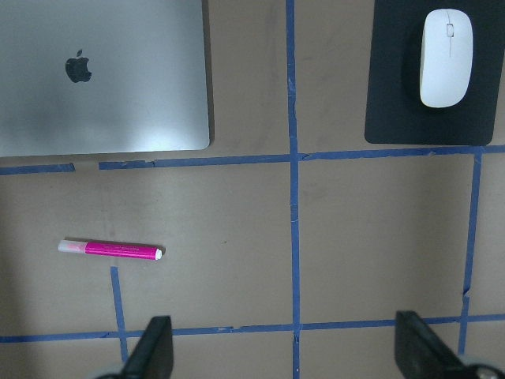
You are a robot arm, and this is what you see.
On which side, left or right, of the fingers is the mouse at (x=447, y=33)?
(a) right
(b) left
(a) right
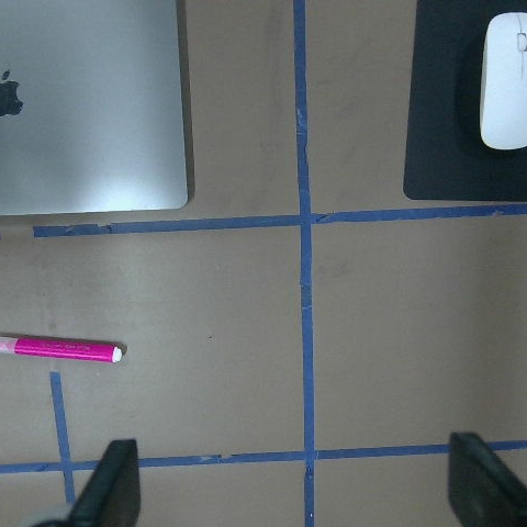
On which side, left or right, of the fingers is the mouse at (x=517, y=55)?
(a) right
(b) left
(a) right
